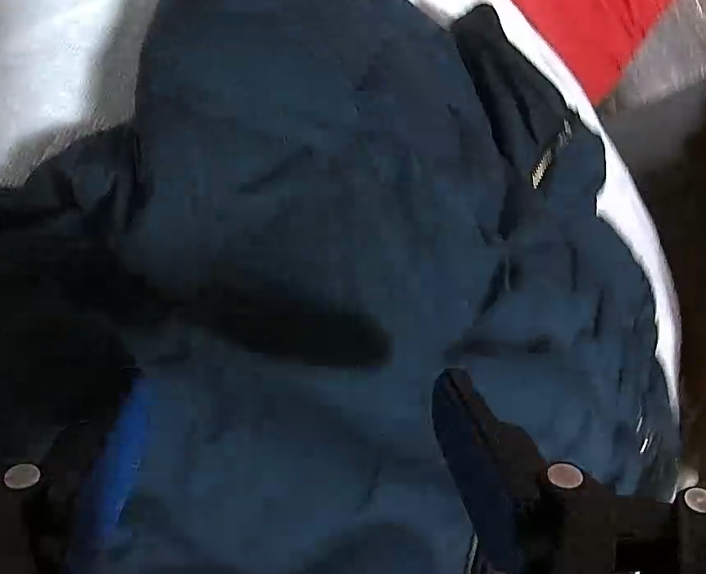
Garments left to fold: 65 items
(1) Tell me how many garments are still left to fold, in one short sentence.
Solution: There are 65 items left to fold.
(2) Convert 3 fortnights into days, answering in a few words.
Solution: 42 days
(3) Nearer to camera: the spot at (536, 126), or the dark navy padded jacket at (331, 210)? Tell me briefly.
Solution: the dark navy padded jacket at (331, 210)
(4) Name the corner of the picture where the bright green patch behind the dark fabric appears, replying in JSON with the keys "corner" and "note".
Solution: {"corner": "top right", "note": "The bright patch there is red, not green."}
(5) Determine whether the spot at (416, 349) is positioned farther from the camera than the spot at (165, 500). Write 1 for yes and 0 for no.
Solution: 1
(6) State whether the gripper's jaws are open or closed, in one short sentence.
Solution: The gripper's jaws are open.
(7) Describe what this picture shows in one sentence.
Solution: A close-up from a gripper's camera shows its two fingers over a crumpled dark navy piece of fabric that looks like a garment, with white and red material behind it.
